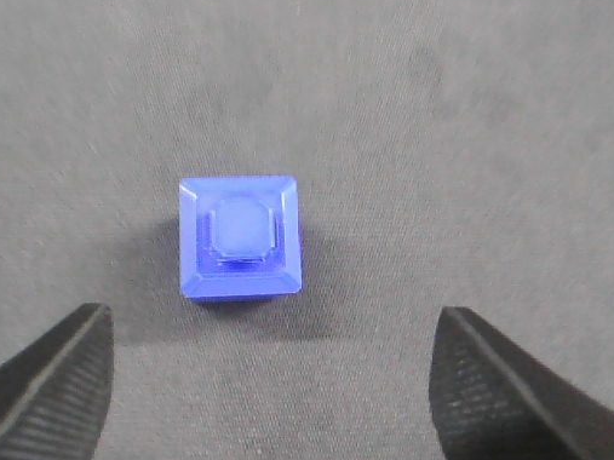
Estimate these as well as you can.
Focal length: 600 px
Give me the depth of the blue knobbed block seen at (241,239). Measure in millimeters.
210 millimeters.

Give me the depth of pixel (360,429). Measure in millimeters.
296 millimeters.

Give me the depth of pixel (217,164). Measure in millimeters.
302 millimeters.

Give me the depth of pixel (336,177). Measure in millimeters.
312 millimeters.

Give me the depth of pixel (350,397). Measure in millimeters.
297 millimeters.

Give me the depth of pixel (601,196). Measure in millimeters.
336 millimeters.

